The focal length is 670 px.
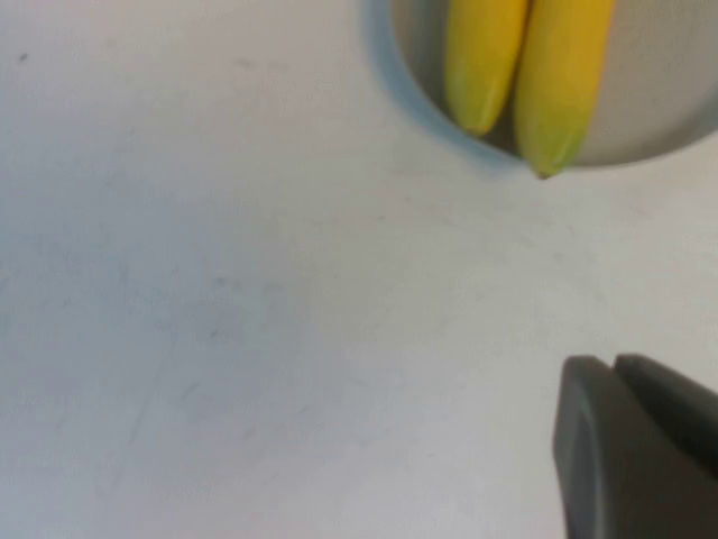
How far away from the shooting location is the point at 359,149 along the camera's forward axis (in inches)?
12.50

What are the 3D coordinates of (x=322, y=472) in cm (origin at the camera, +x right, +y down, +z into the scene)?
(-1.1, 8.2, 28.5)

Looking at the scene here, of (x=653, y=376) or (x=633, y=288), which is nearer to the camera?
(x=653, y=376)

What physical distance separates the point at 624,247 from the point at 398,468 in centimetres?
13.8

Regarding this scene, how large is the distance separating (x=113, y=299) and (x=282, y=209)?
8.7cm

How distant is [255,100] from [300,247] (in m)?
0.077

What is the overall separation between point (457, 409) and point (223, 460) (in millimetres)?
102

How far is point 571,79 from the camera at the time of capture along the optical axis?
273mm

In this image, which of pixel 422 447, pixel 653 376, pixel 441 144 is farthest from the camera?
pixel 441 144

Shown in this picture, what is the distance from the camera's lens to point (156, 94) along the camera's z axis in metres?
0.330

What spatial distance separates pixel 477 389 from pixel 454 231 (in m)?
0.071

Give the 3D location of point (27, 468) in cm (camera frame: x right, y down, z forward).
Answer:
(-13.9, 8.3, 29.3)

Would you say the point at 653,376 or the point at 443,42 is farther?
the point at 443,42

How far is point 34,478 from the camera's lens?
292 millimetres

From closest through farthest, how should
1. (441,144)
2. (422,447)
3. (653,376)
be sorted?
(653,376), (422,447), (441,144)

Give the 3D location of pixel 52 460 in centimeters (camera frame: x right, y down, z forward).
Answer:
(-12.8, 7.9, 29.3)

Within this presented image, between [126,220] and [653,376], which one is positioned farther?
[126,220]

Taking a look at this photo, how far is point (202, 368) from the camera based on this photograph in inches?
11.77

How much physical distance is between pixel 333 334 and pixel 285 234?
5.2 cm

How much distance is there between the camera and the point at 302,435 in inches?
11.39

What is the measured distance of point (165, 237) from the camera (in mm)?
314

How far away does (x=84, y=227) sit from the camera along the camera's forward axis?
31.8cm

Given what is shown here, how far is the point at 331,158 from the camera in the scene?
0.317 metres
